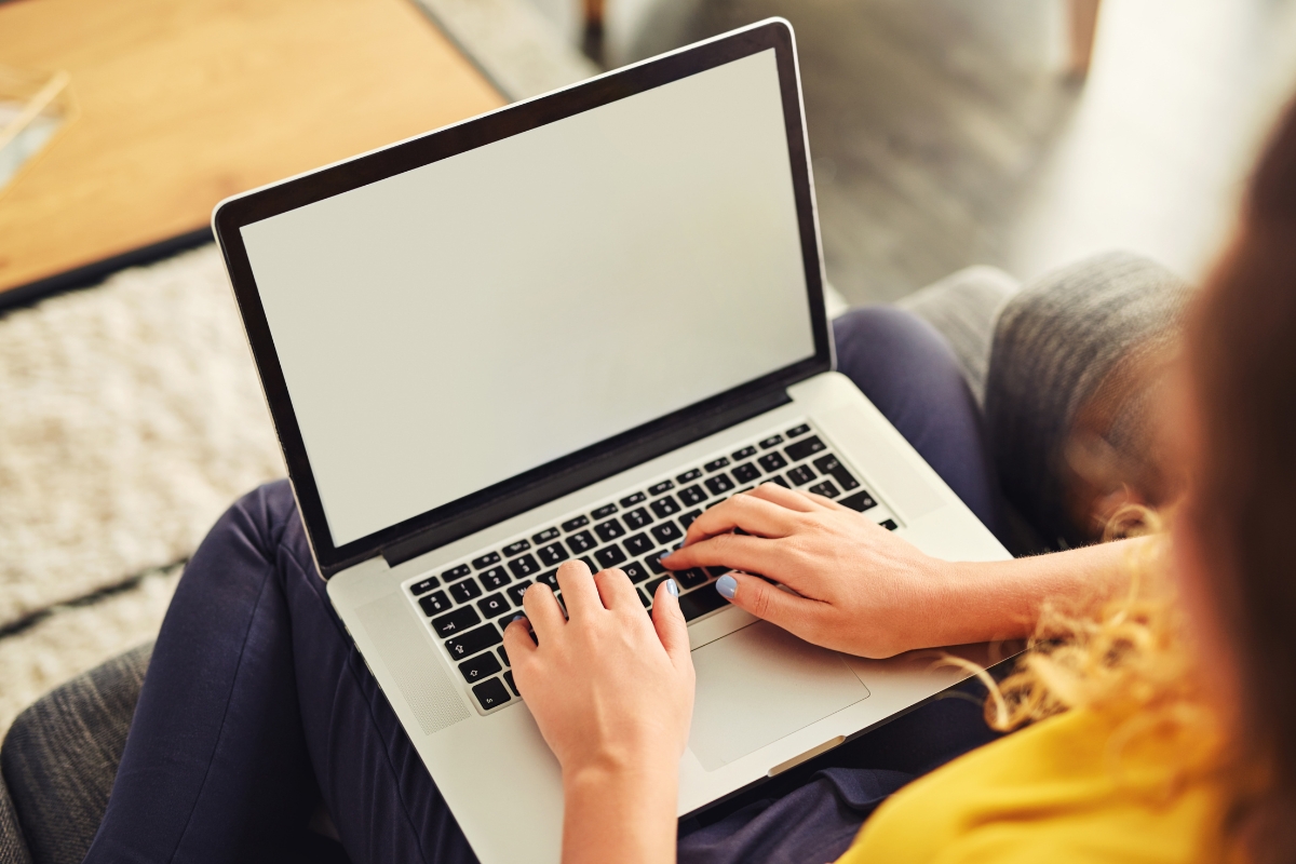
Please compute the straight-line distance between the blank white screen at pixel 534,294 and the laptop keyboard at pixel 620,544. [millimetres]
Approximately 163 mm.
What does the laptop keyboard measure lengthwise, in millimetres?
That's around 271 mm.
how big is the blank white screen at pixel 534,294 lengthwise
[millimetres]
About 330 mm.
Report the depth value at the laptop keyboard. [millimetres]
I'd say 927 mm.
